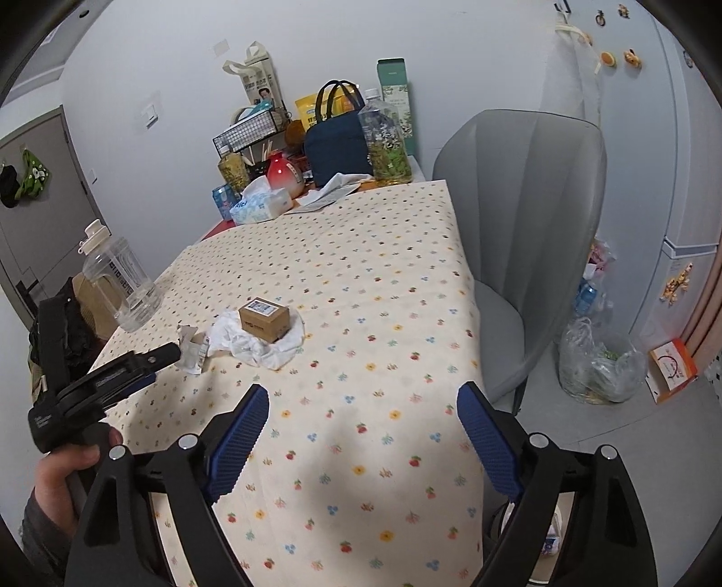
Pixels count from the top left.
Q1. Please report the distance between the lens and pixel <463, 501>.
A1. ~5.2 inches.

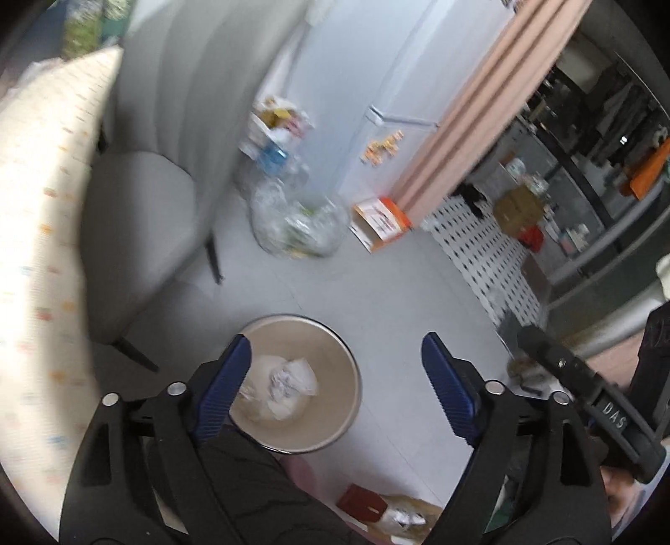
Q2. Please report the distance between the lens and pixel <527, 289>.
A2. ~67.5 inches.

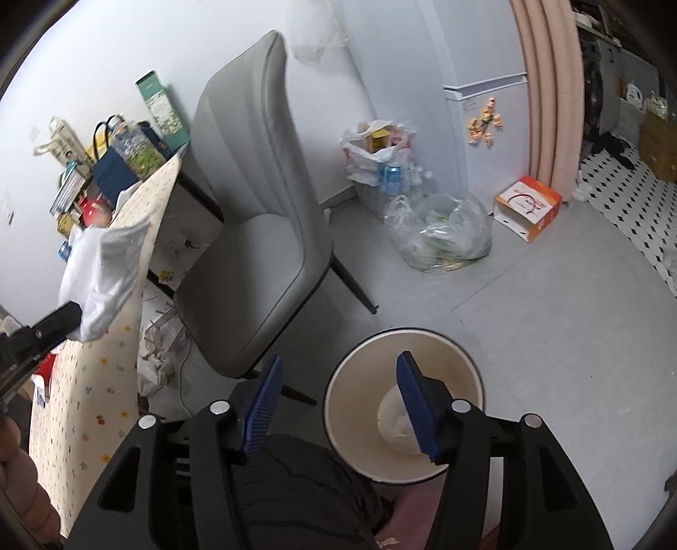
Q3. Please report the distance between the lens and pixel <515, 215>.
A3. ~32.2 inches.

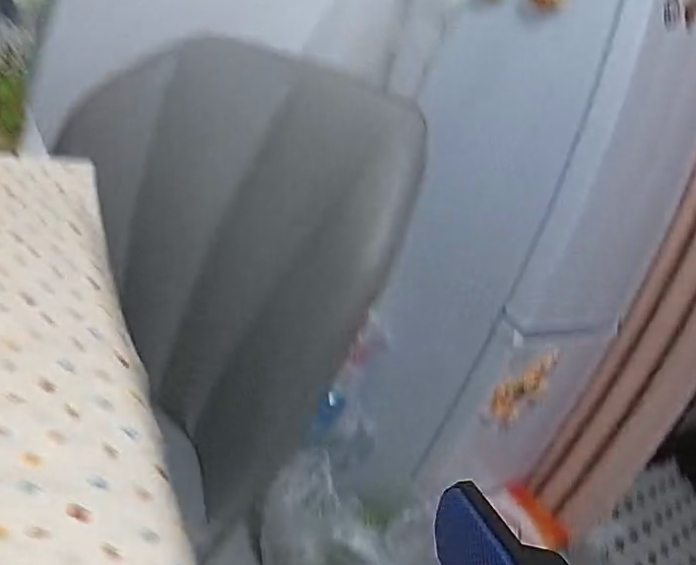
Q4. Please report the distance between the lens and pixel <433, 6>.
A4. ~43.4 inches.

